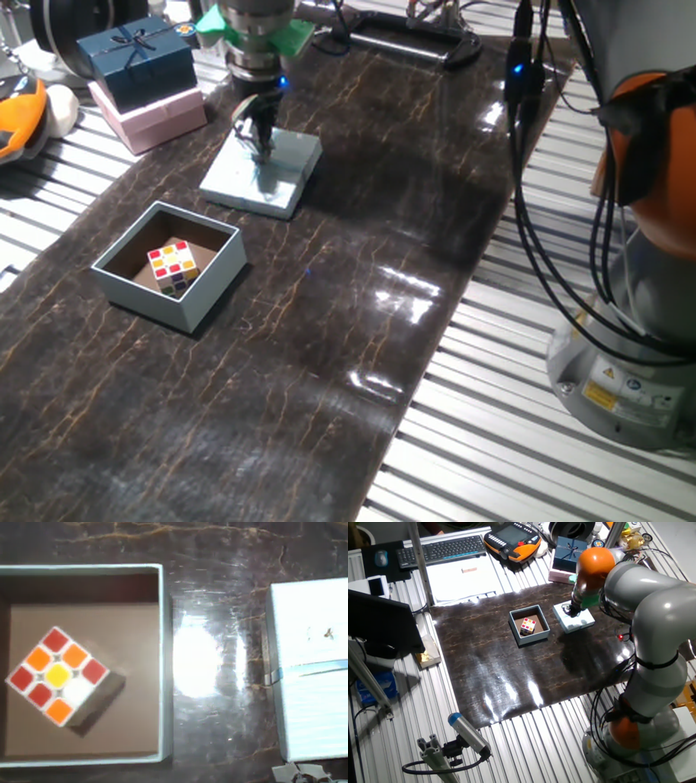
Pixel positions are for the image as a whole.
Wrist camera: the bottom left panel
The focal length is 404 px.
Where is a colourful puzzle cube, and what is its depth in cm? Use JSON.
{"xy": [59, 676], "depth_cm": 30.3}
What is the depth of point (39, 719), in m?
0.354
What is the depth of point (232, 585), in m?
0.375
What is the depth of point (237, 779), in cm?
35.8
